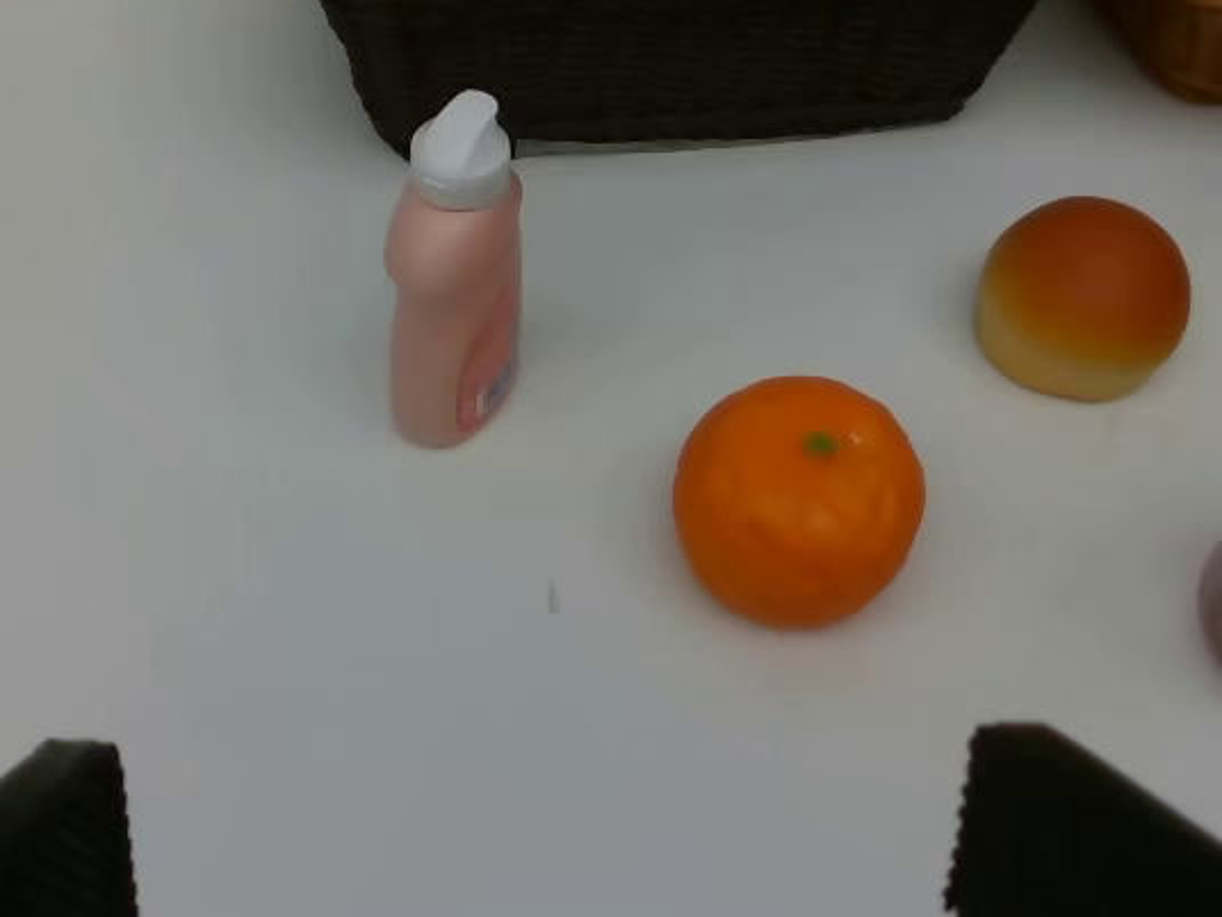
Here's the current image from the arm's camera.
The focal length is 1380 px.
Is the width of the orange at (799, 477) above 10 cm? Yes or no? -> no
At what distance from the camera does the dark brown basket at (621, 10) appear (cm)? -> 47.4
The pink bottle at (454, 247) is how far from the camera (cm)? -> 39.0
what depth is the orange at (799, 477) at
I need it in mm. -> 386
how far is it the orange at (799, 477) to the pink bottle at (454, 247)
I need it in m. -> 0.116
